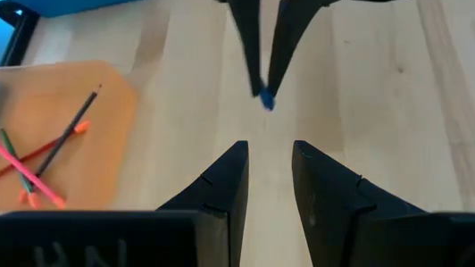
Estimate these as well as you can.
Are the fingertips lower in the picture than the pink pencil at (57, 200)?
No
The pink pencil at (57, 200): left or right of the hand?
Left
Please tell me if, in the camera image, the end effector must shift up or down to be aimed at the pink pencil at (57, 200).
Down
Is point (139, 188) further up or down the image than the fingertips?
Down
